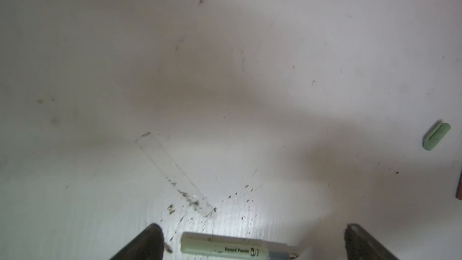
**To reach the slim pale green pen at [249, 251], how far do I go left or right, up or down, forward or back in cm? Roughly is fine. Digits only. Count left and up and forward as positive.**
[1, -9, 5]

